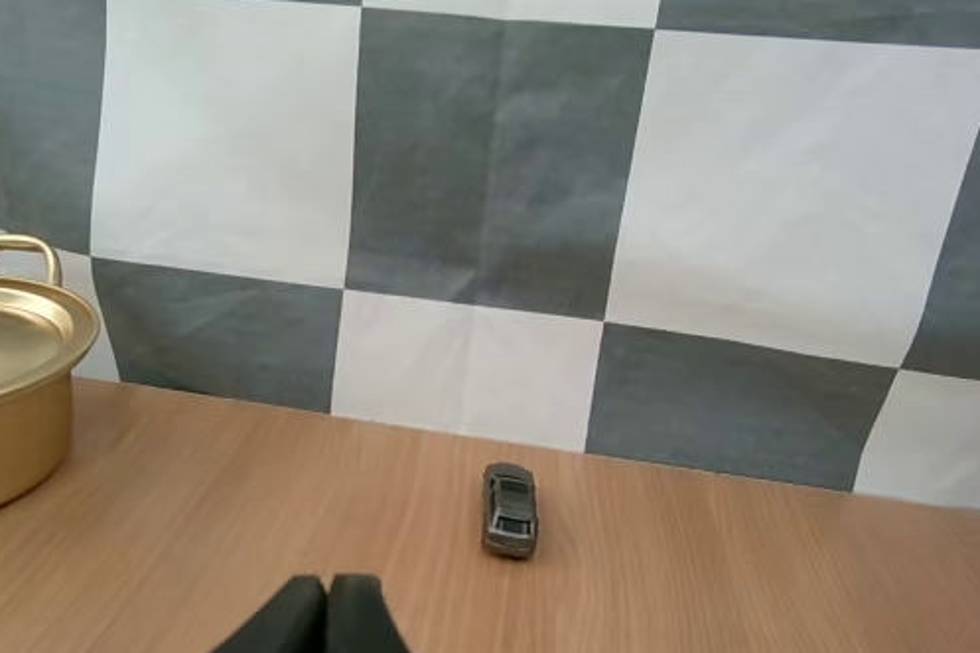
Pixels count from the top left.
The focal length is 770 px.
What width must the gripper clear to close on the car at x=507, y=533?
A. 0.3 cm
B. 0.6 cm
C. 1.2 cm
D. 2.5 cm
D
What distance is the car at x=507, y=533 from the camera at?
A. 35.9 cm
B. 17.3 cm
A
